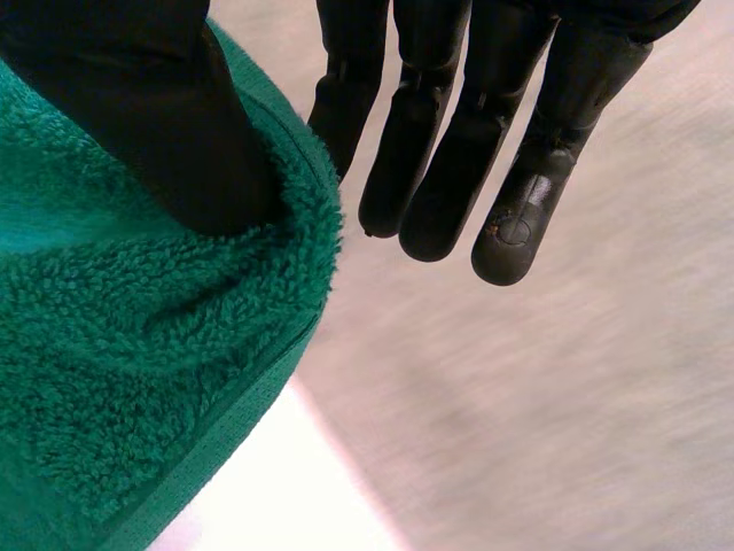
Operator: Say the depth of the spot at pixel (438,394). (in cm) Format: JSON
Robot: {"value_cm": 54.0}
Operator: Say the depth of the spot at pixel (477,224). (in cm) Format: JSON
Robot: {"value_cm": 53.0}
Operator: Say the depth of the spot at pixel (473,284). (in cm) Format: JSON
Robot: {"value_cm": 53.1}
